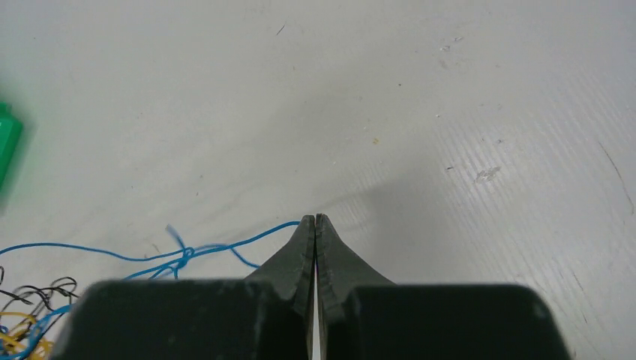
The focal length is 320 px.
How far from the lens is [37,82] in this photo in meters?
0.366

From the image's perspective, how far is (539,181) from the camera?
0.694 feet

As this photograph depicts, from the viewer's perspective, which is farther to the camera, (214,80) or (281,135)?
(214,80)

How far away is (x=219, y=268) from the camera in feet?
0.943

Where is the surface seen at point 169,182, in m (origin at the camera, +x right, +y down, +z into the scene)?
(-0.136, 0.003, 0.306)

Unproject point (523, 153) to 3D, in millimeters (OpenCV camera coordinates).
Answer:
(142, -17, 215)

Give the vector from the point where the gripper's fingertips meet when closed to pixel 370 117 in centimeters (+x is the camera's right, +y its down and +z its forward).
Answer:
(4.5, -6.6, 9.9)

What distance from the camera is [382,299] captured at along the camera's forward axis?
0.103ft

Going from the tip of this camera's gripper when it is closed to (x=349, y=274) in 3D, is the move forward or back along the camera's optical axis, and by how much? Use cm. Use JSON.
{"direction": "back", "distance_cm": 7.0}

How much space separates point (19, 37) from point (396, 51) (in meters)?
0.429

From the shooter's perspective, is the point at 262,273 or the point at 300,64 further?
the point at 300,64

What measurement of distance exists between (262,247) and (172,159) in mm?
122

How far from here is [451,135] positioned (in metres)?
0.230

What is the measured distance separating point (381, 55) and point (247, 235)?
0.603 feet

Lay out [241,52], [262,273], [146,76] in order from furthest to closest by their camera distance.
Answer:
[146,76] → [241,52] → [262,273]

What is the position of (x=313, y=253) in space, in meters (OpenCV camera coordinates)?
(0.000, 0.023, 0.099)

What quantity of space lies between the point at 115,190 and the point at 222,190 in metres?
0.126

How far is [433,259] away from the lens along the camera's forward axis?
23.1cm

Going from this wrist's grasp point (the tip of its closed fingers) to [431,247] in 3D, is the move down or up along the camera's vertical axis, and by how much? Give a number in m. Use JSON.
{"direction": "down", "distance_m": 0.032}

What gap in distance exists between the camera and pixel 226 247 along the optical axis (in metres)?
0.285

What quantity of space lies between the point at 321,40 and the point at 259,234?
169 mm

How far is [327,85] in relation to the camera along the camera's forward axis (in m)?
0.260

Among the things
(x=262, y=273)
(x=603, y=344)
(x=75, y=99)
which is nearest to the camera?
(x=262, y=273)

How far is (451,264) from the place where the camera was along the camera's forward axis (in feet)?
0.747

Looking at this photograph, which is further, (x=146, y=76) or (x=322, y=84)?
(x=146, y=76)

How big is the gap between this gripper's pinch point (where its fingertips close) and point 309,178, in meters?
0.115

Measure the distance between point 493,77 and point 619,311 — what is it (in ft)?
0.555
